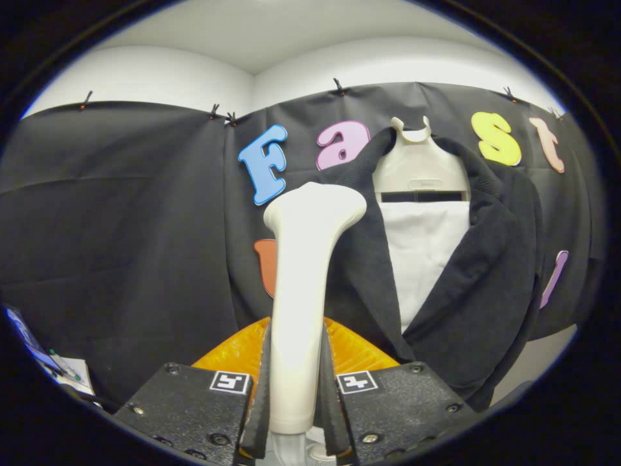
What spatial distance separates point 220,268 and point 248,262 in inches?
5.34

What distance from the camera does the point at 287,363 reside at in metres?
0.089

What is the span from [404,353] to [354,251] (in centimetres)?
16.2

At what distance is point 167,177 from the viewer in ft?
2.007

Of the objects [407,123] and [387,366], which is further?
[407,123]

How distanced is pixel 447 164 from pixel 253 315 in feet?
2.985

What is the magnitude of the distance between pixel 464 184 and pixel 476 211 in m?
0.047

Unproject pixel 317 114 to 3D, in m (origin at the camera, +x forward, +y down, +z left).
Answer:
(0.698, -0.538, -0.037)

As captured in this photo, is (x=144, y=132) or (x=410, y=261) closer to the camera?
(x=410, y=261)

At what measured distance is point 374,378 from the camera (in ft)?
0.193

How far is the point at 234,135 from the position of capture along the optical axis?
2.742 ft

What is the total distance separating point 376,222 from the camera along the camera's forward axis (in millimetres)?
243

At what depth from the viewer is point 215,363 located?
72 mm

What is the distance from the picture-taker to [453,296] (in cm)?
19.4

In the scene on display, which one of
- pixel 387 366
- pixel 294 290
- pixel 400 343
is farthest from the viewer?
pixel 400 343

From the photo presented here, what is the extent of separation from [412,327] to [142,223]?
31.49 inches

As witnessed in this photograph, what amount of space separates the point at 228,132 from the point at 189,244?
2.017 ft

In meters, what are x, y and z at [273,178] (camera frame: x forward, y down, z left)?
(0.757, -0.234, 0.136)

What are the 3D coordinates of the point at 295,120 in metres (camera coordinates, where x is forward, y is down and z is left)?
(0.732, -0.525, 0.055)

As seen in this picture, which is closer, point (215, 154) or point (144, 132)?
point (144, 132)

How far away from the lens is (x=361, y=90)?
0.599 m

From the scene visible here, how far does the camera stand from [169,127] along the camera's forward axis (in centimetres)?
56.5

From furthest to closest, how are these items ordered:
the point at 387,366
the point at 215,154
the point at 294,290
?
the point at 215,154
the point at 294,290
the point at 387,366
